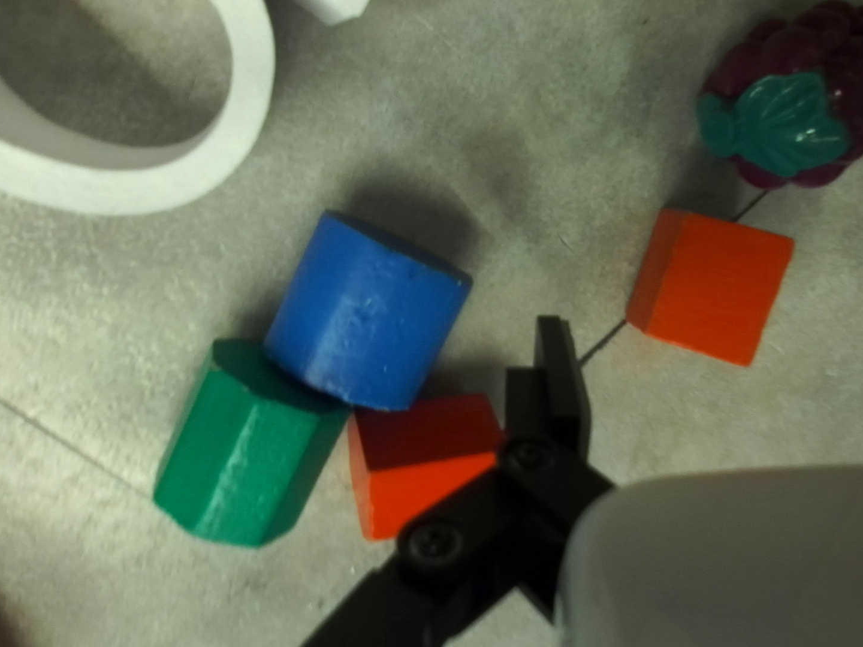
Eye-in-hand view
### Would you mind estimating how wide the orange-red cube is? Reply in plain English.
In reality, the orange-red cube is 0.04 meters wide.

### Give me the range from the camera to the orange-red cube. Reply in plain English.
The depth at the orange-red cube is 0.19 meters.

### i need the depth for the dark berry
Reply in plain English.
Measured from the camera, the dark berry is 0.16 meters away.

